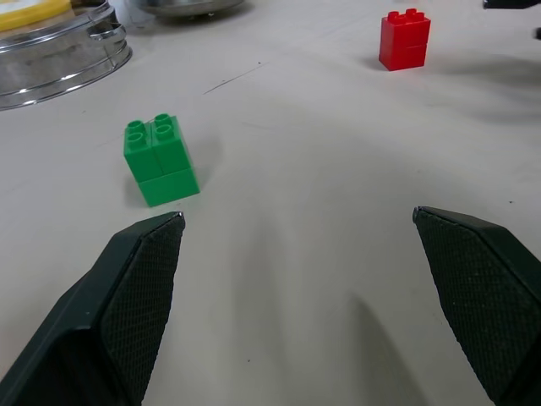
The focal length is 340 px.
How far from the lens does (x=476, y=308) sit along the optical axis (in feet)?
0.238

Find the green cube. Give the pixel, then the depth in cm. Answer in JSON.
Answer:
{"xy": [161, 159], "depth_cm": 17.2}

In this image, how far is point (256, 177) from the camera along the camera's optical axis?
7.88 inches

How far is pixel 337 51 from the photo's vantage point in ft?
1.108

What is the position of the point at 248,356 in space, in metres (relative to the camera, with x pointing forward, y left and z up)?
(0.117, 0.008, -0.054)

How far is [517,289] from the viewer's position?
0.061 metres

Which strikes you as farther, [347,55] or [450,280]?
[347,55]

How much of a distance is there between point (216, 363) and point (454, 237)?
8.7 cm

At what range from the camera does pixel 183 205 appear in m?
0.189

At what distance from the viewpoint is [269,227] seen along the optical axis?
166 millimetres

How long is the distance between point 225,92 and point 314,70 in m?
0.085

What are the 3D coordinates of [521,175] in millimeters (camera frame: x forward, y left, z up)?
(168, -128, 15)

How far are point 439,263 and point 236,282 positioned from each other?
8.2cm

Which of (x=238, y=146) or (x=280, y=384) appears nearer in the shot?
(x=280, y=384)

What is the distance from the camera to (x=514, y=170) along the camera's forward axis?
0.171 m

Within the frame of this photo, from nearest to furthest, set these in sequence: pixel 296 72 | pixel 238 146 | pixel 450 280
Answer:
pixel 450 280
pixel 238 146
pixel 296 72

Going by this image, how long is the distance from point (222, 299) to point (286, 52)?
29.9 cm

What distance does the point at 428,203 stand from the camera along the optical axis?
0.533 ft
